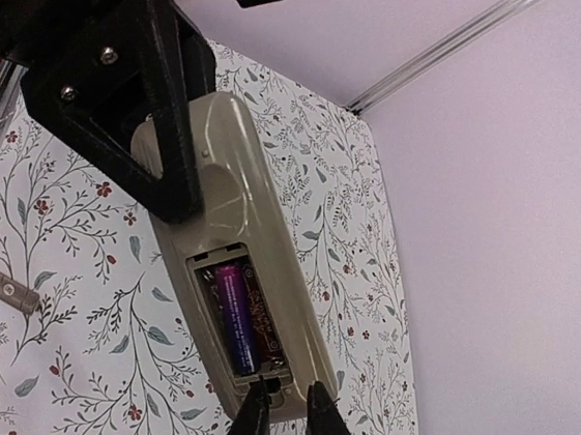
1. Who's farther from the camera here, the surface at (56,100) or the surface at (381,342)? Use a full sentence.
Comparing the surface at (381,342) and the surface at (56,100), the more distant object is the surface at (381,342).
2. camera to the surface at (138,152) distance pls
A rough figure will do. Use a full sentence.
The distance between the lens and the surface at (138,152) is 12 centimeters.
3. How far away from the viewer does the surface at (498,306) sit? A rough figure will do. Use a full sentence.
From the look of it, the surface at (498,306) is 54 centimeters from the camera.
